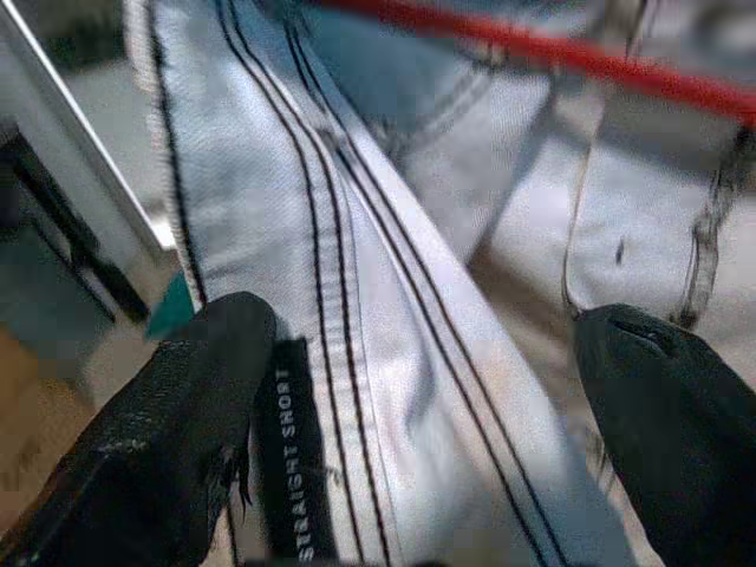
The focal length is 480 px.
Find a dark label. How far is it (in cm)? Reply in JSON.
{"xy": [289, 445], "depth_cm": 10.0}
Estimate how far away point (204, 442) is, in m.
0.07
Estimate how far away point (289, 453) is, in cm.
10.0
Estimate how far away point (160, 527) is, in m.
0.06
